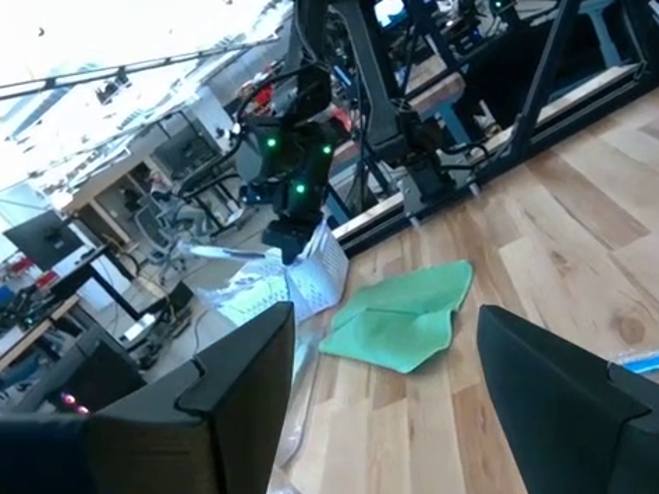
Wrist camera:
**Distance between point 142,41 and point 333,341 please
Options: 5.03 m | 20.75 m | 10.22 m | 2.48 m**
5.03 m

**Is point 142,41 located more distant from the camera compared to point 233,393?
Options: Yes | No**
Yes

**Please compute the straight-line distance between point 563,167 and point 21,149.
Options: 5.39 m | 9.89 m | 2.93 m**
5.39 m

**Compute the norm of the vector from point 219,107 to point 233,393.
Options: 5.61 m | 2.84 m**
5.61 m

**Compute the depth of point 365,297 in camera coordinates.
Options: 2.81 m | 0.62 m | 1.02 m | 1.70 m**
0.62 m

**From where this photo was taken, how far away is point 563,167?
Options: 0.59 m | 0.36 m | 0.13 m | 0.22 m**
0.59 m

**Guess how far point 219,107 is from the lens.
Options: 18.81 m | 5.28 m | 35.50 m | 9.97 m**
5.28 m

